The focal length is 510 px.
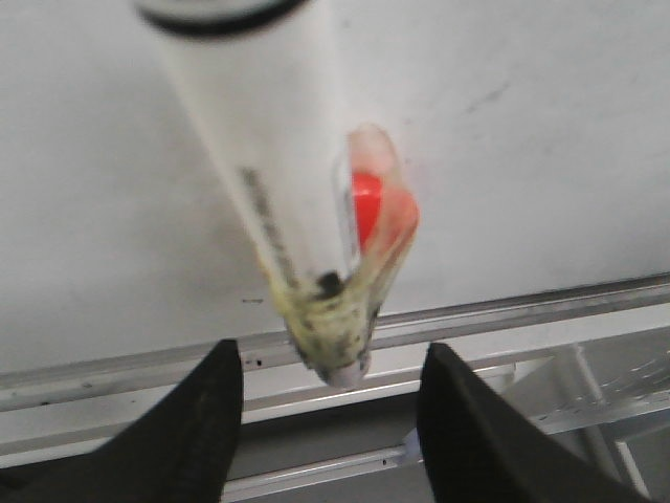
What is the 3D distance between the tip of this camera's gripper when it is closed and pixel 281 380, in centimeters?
9.2

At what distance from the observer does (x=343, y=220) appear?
7.2 centimetres

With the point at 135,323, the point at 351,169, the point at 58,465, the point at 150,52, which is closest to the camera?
the point at 150,52

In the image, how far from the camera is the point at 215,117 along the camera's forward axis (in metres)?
0.070

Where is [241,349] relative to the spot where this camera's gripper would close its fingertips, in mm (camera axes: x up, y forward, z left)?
(-3, 41, 28)

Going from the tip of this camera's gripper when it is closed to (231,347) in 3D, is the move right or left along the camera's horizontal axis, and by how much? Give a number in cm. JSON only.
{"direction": "left", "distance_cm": 2.1}

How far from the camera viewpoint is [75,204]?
8.4cm

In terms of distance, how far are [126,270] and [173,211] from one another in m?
0.024

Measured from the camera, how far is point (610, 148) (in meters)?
0.102

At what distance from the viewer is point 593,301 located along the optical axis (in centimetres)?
18.6

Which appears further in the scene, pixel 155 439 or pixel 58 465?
pixel 58 465

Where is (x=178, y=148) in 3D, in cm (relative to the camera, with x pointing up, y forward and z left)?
(1.2, 7.7, 2.3)

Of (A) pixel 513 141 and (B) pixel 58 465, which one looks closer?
(A) pixel 513 141

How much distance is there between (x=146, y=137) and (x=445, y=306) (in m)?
0.118

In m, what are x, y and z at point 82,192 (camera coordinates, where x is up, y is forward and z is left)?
(0.006, 0.082, 0.040)

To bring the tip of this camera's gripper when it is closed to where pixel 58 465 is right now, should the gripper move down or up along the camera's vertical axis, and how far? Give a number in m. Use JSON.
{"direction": "down", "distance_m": 0.070}

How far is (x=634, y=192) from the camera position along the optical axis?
12.1cm

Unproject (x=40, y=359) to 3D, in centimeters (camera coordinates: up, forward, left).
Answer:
(-3.4, 13.9, 7.9)

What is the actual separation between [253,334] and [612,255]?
0.363 feet

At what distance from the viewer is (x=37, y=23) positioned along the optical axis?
56 mm

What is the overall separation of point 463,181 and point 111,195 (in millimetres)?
64

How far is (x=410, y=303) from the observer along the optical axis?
15.8 centimetres

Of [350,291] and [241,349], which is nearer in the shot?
[350,291]

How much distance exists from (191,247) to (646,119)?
89 mm

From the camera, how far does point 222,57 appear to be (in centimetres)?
6.3

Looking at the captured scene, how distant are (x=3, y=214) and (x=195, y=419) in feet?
0.145

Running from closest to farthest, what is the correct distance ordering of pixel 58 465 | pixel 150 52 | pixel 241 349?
1. pixel 150 52
2. pixel 241 349
3. pixel 58 465
